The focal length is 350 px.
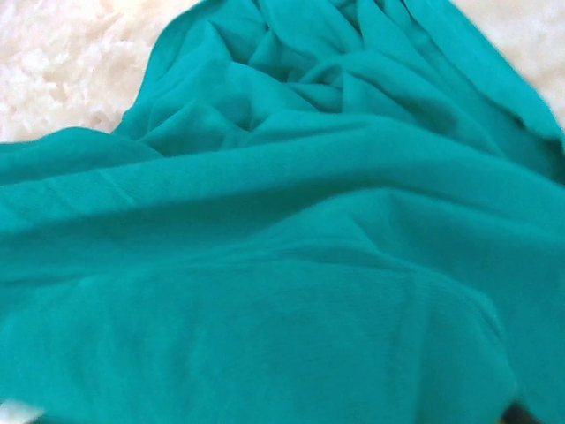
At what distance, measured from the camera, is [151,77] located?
27.4cm

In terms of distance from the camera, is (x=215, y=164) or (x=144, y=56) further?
(x=144, y=56)

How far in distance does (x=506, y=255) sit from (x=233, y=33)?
0.21 metres

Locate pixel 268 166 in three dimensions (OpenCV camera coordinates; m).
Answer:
(-0.004, -0.015, 0.109)

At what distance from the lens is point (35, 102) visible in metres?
0.34

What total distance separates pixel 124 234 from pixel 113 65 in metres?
0.27

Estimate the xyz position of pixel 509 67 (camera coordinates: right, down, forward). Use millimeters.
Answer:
(122, -80, 184)

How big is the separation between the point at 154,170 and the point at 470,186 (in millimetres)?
105

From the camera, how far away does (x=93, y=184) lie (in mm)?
103

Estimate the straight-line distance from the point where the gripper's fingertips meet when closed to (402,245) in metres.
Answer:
0.05

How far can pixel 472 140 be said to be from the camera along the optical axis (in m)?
0.15

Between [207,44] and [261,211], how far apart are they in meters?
0.17

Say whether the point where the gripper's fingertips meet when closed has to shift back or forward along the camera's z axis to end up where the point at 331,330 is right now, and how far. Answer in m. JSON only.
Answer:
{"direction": "back", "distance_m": 0.023}

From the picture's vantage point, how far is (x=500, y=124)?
175mm

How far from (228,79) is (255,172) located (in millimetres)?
106

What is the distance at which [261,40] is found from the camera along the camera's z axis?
231 mm

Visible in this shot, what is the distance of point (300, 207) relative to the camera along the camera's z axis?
0.364 ft

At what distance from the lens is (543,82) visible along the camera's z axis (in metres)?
0.18

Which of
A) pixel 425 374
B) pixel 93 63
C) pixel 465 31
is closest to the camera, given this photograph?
pixel 425 374

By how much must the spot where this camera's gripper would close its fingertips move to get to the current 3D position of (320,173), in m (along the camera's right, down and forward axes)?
(0.011, -0.049, 0.019)

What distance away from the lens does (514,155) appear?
169 millimetres

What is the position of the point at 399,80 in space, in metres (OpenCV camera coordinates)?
(0.057, -0.066, 0.169)

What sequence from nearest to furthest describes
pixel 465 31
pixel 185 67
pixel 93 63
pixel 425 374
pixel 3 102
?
1. pixel 425 374
2. pixel 465 31
3. pixel 185 67
4. pixel 93 63
5. pixel 3 102

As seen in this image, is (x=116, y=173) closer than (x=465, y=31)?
Yes

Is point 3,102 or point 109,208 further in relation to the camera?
point 3,102

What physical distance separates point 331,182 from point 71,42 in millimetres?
352

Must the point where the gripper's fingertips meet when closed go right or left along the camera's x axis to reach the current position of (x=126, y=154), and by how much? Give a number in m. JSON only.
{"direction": "left", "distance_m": 0.056}
